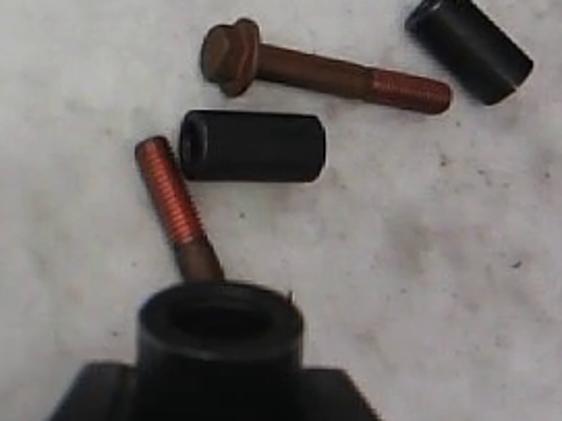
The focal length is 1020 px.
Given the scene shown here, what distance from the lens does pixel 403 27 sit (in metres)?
0.296

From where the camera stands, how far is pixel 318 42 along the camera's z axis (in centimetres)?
28.2

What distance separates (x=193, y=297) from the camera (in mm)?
115

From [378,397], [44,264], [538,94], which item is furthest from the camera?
[538,94]

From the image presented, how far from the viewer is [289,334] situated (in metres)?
0.108

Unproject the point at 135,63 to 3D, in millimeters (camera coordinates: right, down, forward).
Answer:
(-37, -37, 257)

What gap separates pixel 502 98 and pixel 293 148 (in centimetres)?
7.3

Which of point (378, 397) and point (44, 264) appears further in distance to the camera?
point (378, 397)

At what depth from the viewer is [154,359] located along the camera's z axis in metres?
0.104

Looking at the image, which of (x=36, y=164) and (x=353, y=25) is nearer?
(x=36, y=164)

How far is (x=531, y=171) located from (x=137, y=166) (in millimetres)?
121

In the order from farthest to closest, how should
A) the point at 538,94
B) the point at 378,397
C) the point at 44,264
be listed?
the point at 538,94 > the point at 378,397 > the point at 44,264

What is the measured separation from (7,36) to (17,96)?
15 millimetres

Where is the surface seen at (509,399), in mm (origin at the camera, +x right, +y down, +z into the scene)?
(61, 51, 284)

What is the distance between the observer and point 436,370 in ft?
0.908

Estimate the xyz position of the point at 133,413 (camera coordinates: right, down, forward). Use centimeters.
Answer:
(-1.5, 2.1, 10.4)

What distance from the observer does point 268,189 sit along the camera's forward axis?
266 millimetres

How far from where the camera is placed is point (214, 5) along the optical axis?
0.270 metres

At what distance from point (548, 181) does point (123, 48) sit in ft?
0.433

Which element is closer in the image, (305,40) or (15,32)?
(15,32)

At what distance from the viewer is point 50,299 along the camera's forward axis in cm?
23.5

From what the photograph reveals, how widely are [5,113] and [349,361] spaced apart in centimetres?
10.7

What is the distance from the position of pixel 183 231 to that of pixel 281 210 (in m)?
0.033
